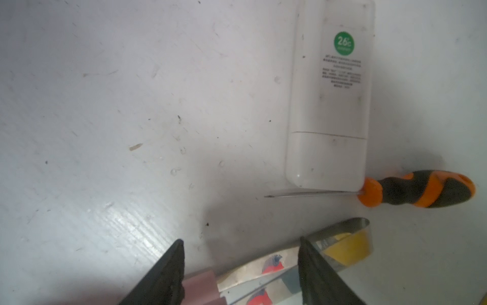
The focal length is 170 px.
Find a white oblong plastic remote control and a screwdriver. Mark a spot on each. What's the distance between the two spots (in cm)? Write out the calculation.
White oblong plastic remote control: pixel (329, 105), depth ~ 11.2 cm
Screwdriver: pixel (416, 189), depth ~ 12.2 cm
Difference across the image ~ 8.6 cm
Depth difference = 12.2 - 11.2 = 1.0 cm
Distance = sqrt(difference across the image**2 + depth difference**2) = sqrt(8.6**2 + 1.0**2) = 8.7 cm
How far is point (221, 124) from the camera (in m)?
0.114
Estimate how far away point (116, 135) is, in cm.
10.6
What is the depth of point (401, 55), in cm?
14.0
